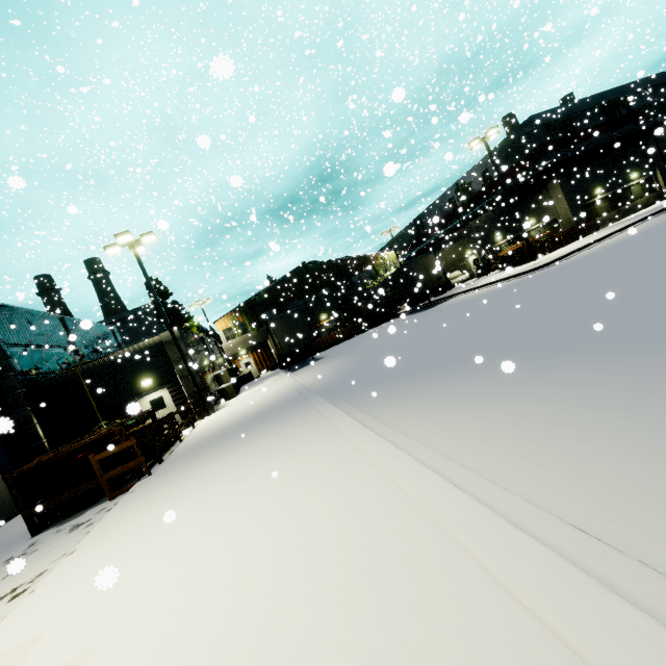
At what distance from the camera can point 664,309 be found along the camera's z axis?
18.4 ft

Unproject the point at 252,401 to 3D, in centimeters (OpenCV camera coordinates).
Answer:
(-377, 319, 1556)

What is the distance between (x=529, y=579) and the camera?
1.84m

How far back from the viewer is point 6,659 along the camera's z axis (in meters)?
3.37

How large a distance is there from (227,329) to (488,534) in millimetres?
38440

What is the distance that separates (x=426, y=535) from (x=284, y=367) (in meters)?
34.0

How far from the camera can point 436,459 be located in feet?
12.8

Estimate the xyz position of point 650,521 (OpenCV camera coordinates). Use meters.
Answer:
(2.08, 1.24, 2.18)

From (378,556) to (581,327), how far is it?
635cm

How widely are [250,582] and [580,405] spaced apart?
394cm

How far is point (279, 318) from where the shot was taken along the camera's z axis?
2434 centimetres

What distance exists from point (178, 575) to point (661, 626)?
388 cm

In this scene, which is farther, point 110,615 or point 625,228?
point 625,228

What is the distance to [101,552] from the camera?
5.11 metres

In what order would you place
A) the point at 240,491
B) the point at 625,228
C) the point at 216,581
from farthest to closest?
the point at 625,228 > the point at 240,491 > the point at 216,581

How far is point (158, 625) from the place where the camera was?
9.32 feet

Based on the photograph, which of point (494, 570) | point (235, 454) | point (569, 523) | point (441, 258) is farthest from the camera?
point (441, 258)

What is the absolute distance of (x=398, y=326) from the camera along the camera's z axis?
78.8 ft

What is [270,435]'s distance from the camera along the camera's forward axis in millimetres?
7691

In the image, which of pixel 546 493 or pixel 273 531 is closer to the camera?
pixel 546 493

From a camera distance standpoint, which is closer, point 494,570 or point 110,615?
point 494,570

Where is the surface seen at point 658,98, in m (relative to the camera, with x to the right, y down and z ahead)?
(30.35, -21.90, 31.08)

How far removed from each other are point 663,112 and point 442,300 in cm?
2799
